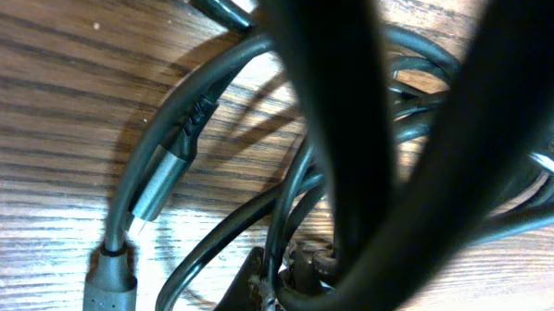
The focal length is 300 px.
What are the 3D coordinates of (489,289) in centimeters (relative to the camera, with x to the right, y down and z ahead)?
(14.6, 9.2, 20.1)

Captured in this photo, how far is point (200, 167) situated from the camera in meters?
0.087

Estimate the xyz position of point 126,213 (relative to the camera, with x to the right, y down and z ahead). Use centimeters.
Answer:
(-4.1, 1.6, 8.3)

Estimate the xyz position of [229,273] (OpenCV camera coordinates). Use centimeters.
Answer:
(-1.8, 4.4, 11.1)

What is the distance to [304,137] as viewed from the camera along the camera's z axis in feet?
0.301

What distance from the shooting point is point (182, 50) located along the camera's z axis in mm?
71

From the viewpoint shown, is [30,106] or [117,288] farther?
[117,288]

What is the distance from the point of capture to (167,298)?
97mm

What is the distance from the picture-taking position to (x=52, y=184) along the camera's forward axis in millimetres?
76

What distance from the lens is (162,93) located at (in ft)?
0.242

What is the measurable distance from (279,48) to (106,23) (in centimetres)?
3.8

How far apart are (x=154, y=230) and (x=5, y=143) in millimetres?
42

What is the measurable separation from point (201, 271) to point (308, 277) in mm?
50

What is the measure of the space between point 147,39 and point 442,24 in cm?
8.2

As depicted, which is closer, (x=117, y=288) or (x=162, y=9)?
(x=162, y=9)

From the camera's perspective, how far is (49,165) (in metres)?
0.073

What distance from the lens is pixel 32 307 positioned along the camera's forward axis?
92mm

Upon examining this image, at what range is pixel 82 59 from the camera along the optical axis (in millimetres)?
65

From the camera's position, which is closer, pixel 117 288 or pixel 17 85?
pixel 17 85

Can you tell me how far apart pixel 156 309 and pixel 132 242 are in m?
0.026

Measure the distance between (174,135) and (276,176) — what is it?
3.5 centimetres
